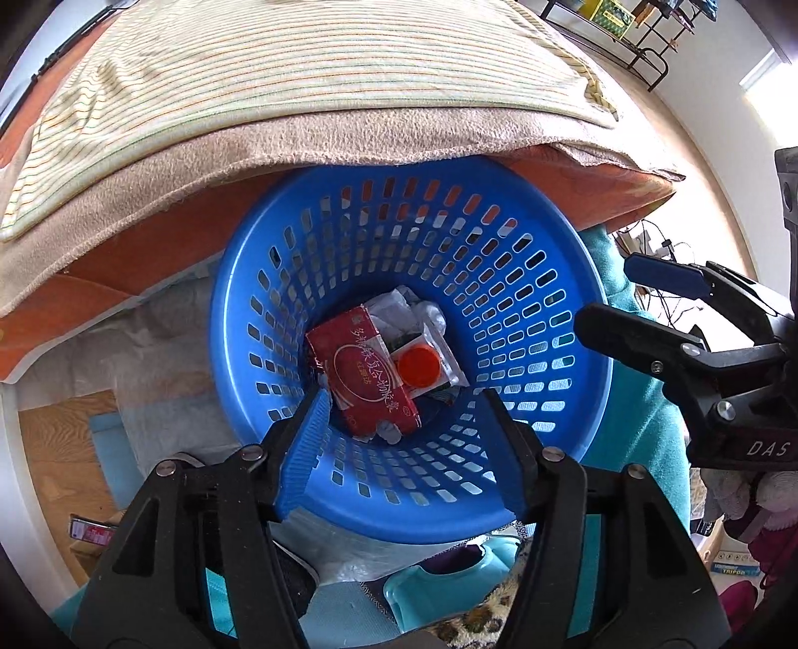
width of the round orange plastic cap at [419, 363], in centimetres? It measures about 4.4 cm.
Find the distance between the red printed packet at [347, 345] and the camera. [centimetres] Around 32.4 cm.
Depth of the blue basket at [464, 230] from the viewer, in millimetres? About 261 mm.
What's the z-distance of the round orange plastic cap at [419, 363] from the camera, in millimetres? Somewhere near 321 mm.
